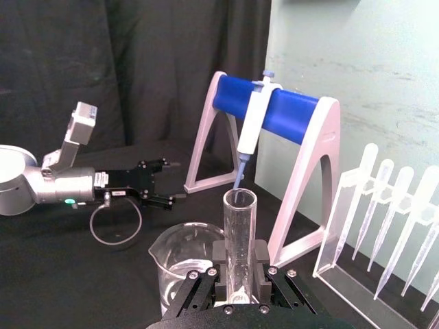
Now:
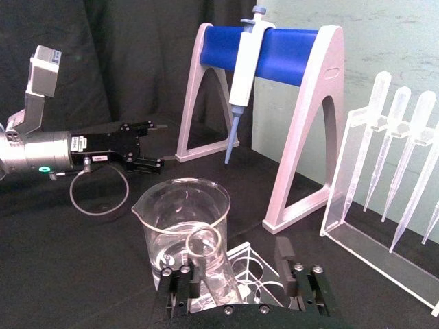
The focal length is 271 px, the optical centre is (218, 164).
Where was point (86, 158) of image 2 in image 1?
[107, 193]
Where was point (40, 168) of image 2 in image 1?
[65, 200]
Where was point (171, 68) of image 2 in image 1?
[184, 98]
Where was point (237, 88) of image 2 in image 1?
[245, 139]
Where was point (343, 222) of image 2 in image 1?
[334, 265]
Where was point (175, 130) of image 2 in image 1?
[184, 158]
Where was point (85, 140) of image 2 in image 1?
[107, 176]
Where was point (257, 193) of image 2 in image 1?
[258, 230]
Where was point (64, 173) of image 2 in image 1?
[85, 203]
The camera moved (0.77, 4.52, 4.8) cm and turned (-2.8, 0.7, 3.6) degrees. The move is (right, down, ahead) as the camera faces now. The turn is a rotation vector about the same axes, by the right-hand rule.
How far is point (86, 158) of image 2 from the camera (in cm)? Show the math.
Match in image 1: (107, 193)
Lens distortion: small
With the camera's turn undone = (107, 193) rotated by (2.8, -0.7, -3.6) degrees = (105, 187)
Disparity in y = 187 − 158 = 29 px
Pixels from centre = 187 − 164 = 23 px
Depth = (focal length × move down − pixels from centre × move ahead) ÷ disparity = (271 × 4.52 − 23 × 4.8) ÷ 29 = (1224.92 − 110.4) ÷ 29 = 1114.52 ÷ 29 = 38.4 cm
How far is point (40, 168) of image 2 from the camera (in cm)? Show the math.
Match in image 1: (65, 200)
Lens distortion: small
With the camera's turn undone = (65, 200) rotated by (2.8, -0.7, -3.6) degrees = (64, 196)
Disparity in y = 196 − 168 = 28 px
Pixels from centre = 196 − 164 = 32 px
Depth = (focal length × move down − pixels from centre × move ahead) ÷ disparity = (271 × 4.52 − 32 × 4.8) ÷ 28 = (1224.92 − 153.6) ÷ 28 = 1071.32 ÷ 28 = 38.3 cm
